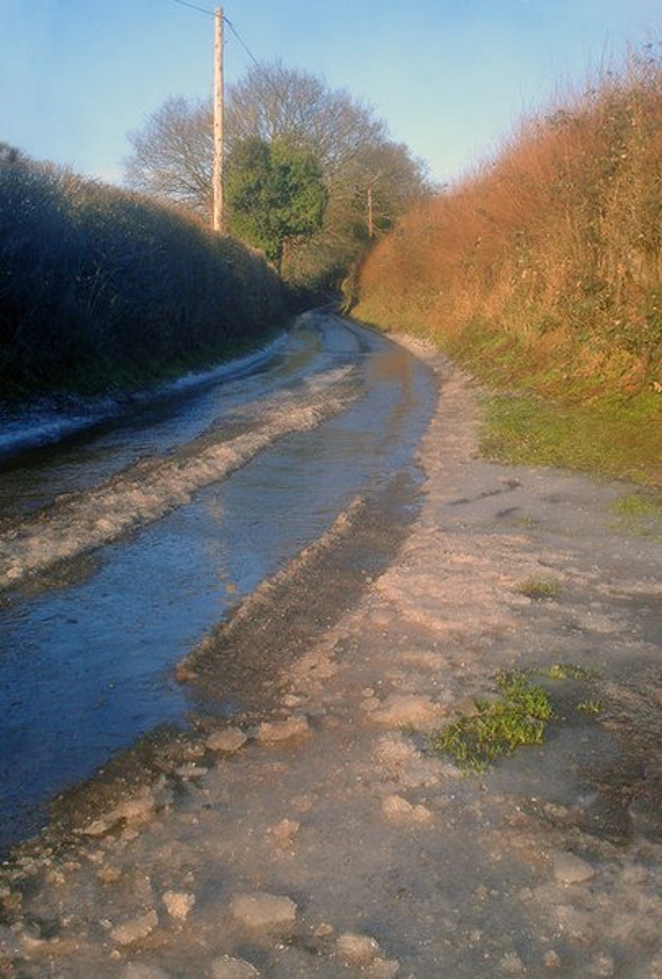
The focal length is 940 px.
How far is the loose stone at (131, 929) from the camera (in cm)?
289.1
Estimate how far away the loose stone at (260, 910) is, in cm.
295.1
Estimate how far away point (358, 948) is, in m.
2.783
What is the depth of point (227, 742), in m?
4.137
